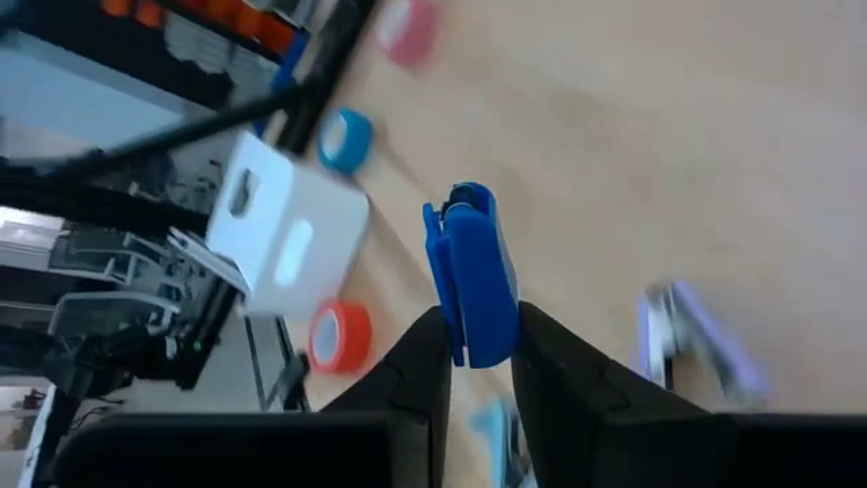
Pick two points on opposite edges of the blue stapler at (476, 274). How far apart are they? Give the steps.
True size ≈ 1.6 cm
Opposite edges: (435, 285), (511, 266)
Size in pixels = √((511 − 435)² + (285 − 266)²) = 78 px
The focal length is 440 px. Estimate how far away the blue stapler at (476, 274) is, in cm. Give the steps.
Depth = focal length × true size / size in pixels = 440 × 1.6 / 78 = 9.0 cm
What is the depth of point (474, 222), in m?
0.085
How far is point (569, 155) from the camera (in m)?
0.251
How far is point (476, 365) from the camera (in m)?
0.096
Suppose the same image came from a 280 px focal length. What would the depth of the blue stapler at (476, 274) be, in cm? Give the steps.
Depth = focal length × true size / size in pixels = 280 × 1.6 / 78 = 5.7 cm
